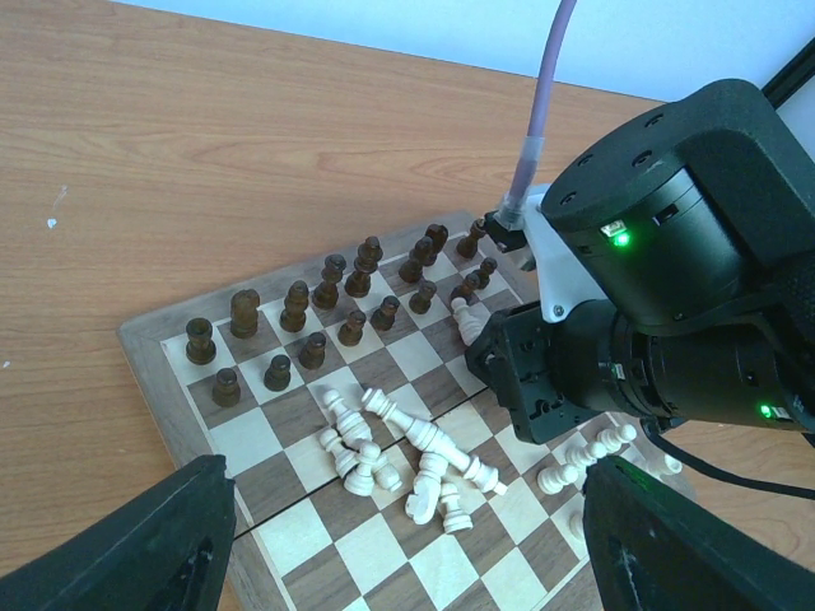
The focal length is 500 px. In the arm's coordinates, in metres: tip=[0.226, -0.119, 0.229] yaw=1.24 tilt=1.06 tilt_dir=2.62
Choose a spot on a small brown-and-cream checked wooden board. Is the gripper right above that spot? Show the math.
Small brown-and-cream checked wooden board: at (324, 547)
Spot straight below the gripper: (289, 585)
Offset right in the picture ≈ 0.016 m
Offset up in the picture ≈ 0.018 m
Picture right, in the arm's axes = (cos(yaw), sin(yaw)) = (cos(1.24), sin(1.24)) = (0.325, 0.946)
Picture up, in the arm's axes = (-sin(yaw), cos(yaw)) = (-0.946, 0.325)
Move = offset right × picture right + offset up × picture up = 0.016 × (0.325, 0.946) + 0.018 × (-0.946, 0.325) = (-0.012, 0.021) m
Goal = tip + move = (0.226, -0.119) + (-0.012, 0.021) = (0.214, -0.098) m
Distance to move = √((-0.012)² + 0.021²) = 0.024 m
Lined up (within 0.02 m)? 0.024 ≥ 0.02, so no
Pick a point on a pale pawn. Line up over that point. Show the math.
Pale pawn: at (553, 477)
Spot straight below the gripper: (289, 585)
Offset right in the picture ≈ 0.156 m
Offset up in the picture ≈ 0.064 m
Picture right, in the arm's axes = (cos(yaw), sin(yaw)) = (cos(1.24), sin(1.24)) = (0.325, 0.946)
Picture up, in the arm's axes = (-sin(yaw), cos(yaw)) = (-0.946, 0.325)
Move = offset right × picture right + offset up × picture up = 0.156 × (0.325, 0.946) + 0.064 × (-0.946, 0.325) = (-0.010, 0.168) m
Goal = tip + move = (0.226, -0.119) + (-0.010, 0.168) = (0.216, 0.049) m
Distance to move = √((-0.010)² + 0.168²) = 0.168 m
Lined up already (within 0.02 m)? 0.168 ≥ 0.02, so no
